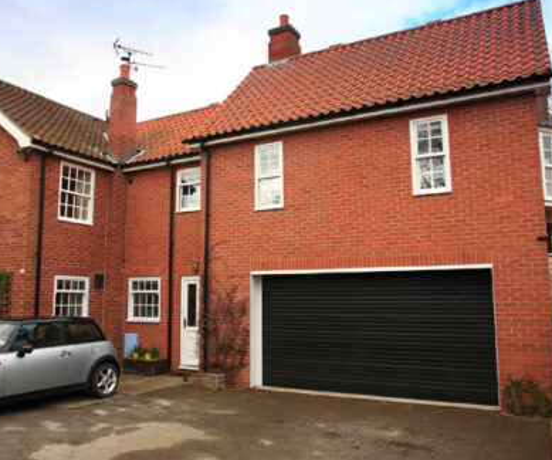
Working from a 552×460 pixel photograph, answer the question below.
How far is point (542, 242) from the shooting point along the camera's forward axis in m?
8.71

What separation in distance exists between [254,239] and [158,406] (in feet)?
13.7

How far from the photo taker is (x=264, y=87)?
13192 mm

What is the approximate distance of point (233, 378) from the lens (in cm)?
1115

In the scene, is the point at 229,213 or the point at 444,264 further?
the point at 229,213

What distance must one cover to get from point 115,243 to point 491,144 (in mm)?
10370

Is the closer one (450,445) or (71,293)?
(450,445)

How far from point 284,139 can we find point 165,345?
6.48m

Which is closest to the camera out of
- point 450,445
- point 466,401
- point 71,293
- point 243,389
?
point 450,445

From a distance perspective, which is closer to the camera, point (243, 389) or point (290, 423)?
point (290, 423)

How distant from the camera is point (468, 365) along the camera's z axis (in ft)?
30.2

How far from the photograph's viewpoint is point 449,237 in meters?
9.38

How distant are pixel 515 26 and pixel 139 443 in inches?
444

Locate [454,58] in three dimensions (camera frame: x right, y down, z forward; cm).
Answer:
(385, -371, 1075)

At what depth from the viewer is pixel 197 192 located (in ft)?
44.4

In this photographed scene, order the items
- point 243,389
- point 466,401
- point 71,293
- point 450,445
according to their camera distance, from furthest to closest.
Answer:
1. point 71,293
2. point 243,389
3. point 466,401
4. point 450,445

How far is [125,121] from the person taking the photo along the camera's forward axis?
51.0ft

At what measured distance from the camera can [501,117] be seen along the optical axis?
9290 millimetres

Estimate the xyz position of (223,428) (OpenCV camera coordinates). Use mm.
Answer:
(-838, 3121, 7638)

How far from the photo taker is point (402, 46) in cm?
1220

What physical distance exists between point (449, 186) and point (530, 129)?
1.66 m

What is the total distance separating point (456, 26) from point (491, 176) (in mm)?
4895

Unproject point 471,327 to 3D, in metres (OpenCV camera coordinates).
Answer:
(3.60, 1.80, 9.25)
